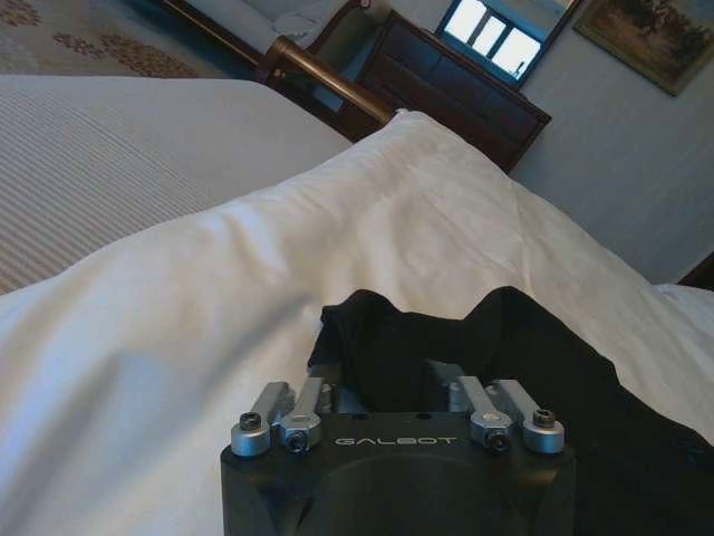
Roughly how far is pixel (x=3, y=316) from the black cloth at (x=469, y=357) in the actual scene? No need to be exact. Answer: 243 mm.
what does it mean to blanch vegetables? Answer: Boil briefly, then cool in ice water
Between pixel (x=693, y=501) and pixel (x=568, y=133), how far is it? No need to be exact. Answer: 3153 mm.
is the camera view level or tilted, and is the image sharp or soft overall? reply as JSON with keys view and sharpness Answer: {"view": "tilted", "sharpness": "soft"}
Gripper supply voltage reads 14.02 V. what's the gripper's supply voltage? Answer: 14.02 V
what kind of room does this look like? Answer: It looks like a bedroom, with a bed in front of the camera.
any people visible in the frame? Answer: No, there are no people in view.
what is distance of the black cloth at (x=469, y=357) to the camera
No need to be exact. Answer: 285 mm.
